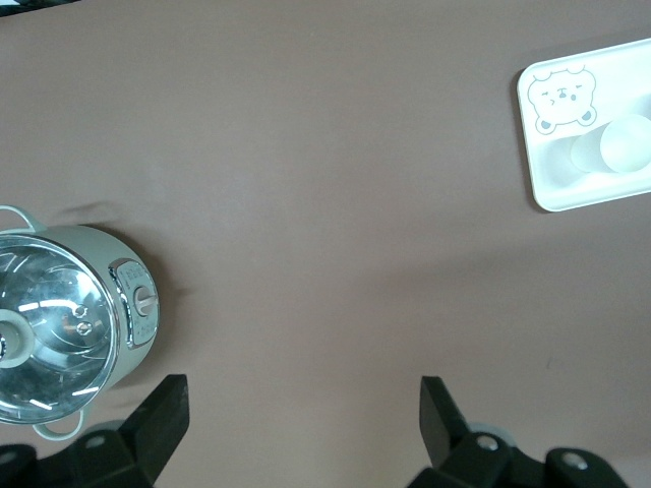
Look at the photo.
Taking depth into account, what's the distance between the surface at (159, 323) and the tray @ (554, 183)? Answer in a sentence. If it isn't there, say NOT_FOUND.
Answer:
It comes to 65.1cm.
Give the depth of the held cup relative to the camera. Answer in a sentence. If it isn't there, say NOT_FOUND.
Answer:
NOT_FOUND
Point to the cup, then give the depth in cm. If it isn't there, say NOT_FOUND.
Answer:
(620, 147), 50.8cm
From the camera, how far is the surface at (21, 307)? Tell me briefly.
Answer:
About 54.1cm.
